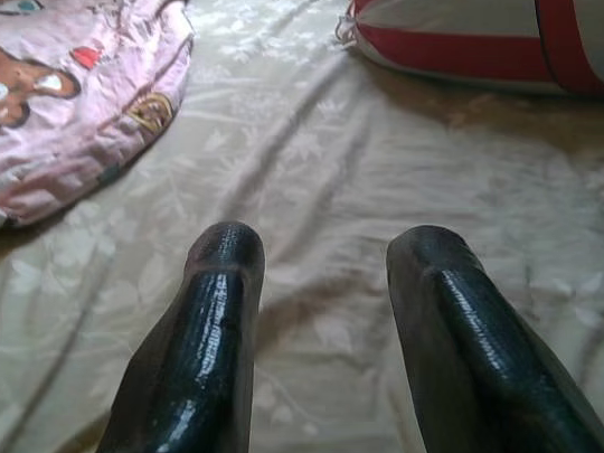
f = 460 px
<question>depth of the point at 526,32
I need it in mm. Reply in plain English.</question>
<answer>The point at 526,32 is at a depth of 606 mm.</answer>
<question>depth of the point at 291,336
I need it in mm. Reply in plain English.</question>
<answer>The point at 291,336 is at a depth of 368 mm.</answer>
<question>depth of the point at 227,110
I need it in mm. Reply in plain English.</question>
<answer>The point at 227,110 is at a depth of 611 mm.</answer>
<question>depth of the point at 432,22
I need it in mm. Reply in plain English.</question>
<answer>The point at 432,22 is at a depth of 631 mm.</answer>
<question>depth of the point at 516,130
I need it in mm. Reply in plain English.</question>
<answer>The point at 516,130 is at a depth of 626 mm.</answer>
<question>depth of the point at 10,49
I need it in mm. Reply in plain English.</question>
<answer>The point at 10,49 is at a depth of 653 mm.</answer>
